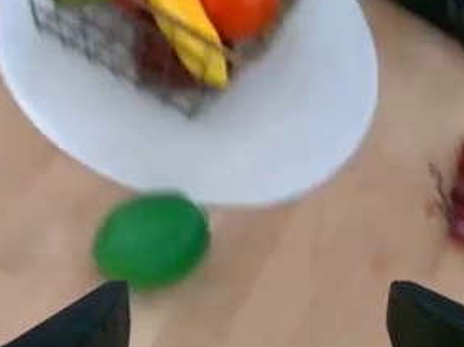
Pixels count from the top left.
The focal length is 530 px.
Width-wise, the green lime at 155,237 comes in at 8 cm.
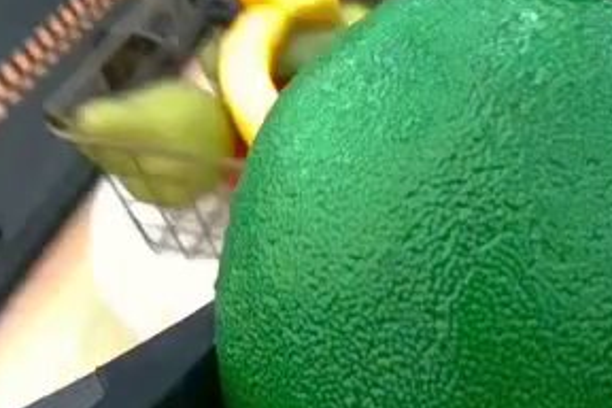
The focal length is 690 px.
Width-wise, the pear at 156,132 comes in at 8 cm.
